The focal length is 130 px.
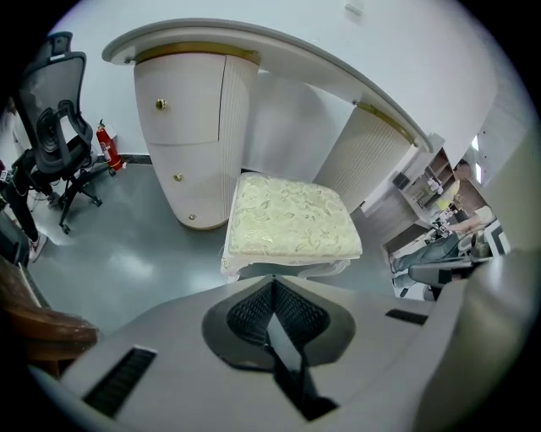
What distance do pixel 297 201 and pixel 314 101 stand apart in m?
0.514

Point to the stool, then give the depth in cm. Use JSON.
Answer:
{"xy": [292, 218], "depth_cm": 29.7}

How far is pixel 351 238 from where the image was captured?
1.049 feet

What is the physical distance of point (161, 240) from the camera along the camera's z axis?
549 millimetres

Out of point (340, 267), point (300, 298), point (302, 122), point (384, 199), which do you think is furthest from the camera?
point (384, 199)

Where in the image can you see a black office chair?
[55,109]

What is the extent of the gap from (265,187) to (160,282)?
0.653 metres

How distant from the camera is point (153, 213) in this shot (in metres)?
0.607

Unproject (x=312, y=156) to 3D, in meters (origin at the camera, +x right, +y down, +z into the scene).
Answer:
(0.237, -0.339, 0.691)

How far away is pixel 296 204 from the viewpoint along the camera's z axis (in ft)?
1.068

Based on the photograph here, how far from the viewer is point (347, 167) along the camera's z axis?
0.414 meters

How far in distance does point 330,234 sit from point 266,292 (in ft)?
0.849

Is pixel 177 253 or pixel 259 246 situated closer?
pixel 259 246

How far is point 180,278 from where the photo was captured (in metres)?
0.488

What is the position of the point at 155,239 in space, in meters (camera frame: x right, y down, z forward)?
(-0.627, 0.135, 0.539)

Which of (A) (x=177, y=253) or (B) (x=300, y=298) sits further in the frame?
(A) (x=177, y=253)

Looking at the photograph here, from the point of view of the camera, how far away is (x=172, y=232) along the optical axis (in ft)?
1.923

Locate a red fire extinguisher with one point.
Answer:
[107,145]

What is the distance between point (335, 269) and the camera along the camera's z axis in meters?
0.378

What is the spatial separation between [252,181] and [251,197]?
2.25 inches
